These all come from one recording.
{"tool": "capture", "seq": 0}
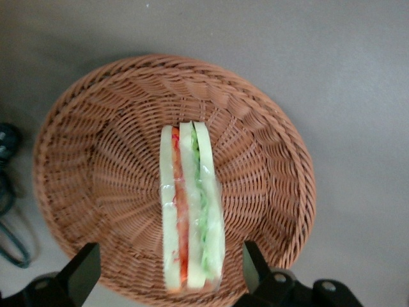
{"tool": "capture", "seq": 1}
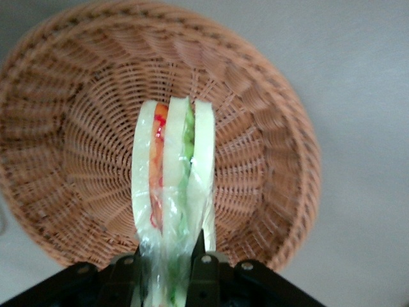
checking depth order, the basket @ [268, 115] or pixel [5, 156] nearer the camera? the basket @ [268, 115]
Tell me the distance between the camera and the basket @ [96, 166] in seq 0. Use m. 0.295m
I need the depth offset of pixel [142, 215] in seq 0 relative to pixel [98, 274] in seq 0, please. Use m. 0.166m
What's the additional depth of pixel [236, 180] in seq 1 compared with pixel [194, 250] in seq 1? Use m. 0.111m
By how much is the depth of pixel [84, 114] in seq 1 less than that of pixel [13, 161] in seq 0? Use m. 0.080m
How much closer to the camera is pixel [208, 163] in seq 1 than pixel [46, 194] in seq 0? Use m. 0.127m
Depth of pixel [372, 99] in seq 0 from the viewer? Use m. 0.251m
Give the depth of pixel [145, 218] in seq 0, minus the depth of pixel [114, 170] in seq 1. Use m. 0.052m
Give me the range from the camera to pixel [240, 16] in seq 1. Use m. 0.201m
